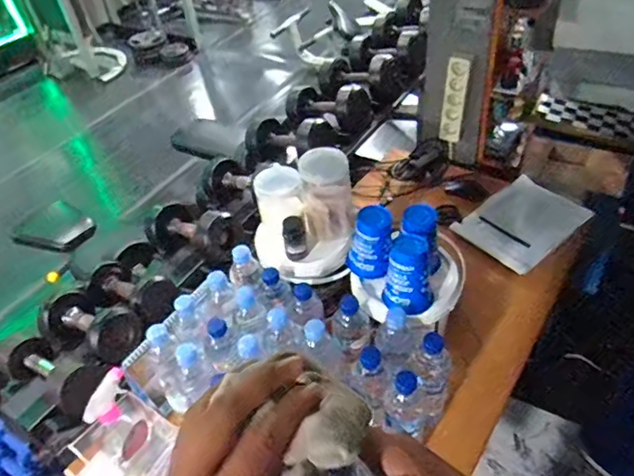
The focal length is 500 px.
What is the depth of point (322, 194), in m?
0.937
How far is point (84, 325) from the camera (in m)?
0.997
